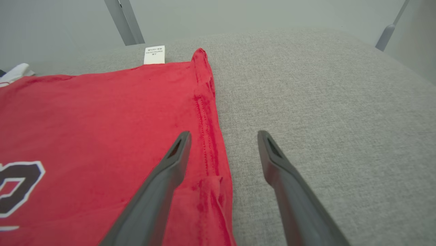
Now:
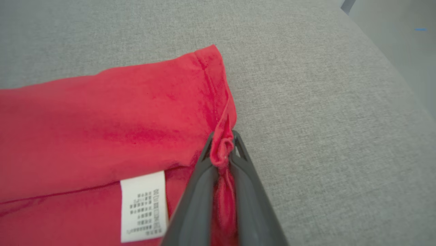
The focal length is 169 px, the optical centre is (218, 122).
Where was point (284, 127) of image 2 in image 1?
[357, 138]
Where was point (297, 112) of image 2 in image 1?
[366, 126]
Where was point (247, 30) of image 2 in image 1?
[303, 66]
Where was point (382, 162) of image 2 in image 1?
out of view
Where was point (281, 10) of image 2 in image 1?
[328, 51]
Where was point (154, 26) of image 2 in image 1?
[226, 64]
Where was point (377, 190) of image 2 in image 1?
out of view
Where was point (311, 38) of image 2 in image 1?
[362, 70]
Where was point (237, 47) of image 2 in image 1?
[298, 77]
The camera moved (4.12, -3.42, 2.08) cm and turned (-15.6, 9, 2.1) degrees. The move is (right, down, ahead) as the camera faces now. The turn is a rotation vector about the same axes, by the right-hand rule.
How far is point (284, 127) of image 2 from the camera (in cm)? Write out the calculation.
Match in image 1: (357, 138)
Lens distortion: small
Corrected for the turn = (357, 138) rotated by (15.6, -9, -2.1) degrees = (318, 88)
Shift in y = 88 - 127 = -39 px
Pixels from centre = 88 - 122 = -34 px
Depth = (focal length · move down - pixels from centre · move ahead) / shift = (169 · (-3.42) - (-34) · 2.08) / (-39) = (-577.98 - (-70.72)) / (-39) = -507.26 / (-39) = 13.0 cm
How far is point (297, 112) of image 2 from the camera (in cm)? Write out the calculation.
Match in image 1: (366, 126)
Lens distortion: too large to triangulate
Estimated depth ≈ 13.6 cm
